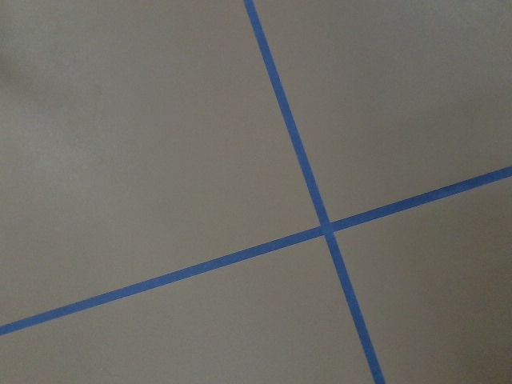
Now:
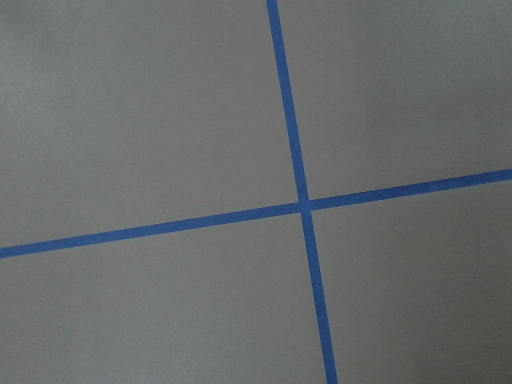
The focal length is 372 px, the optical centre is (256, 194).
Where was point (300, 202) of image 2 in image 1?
[322, 225]
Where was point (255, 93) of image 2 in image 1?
[265, 134]
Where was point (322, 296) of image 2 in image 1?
[358, 310]
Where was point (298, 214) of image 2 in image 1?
[322, 237]
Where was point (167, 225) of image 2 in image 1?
[204, 265]
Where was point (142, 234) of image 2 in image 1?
[182, 278]
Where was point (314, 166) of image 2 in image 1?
[330, 190]
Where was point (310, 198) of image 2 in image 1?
[331, 220]
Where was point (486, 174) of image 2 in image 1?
[489, 174]
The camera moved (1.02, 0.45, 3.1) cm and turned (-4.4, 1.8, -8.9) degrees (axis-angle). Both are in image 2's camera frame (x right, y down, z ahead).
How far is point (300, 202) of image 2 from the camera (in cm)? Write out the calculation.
In image 1: (322, 225)
Lens distortion: small
Without the rotation = (322, 225) rotated by (4.4, -1.8, 8.9) degrees = (306, 205)
Shift in x = 306 − 300 = 6 px, too small to triangulate
Depth ≈ 34.9 cm
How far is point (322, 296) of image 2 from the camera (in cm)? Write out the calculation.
In image 1: (358, 310)
Lens distortion: small
Without the rotation = (358, 310) rotated by (4.4, -1.8, 8.9) degrees = (327, 292)
Shift in x = 327 − 322 = 5 px, too small to triangulate
Depth ≈ 34.6 cm
